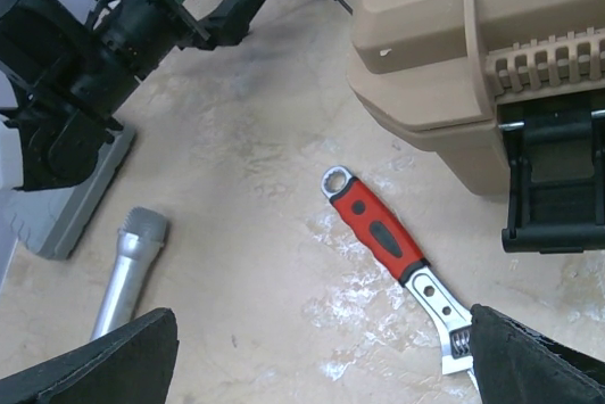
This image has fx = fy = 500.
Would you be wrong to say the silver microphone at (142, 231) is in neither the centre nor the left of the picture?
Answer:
Yes.
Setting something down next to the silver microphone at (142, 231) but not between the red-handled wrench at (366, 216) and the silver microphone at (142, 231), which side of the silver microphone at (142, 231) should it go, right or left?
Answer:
Left.
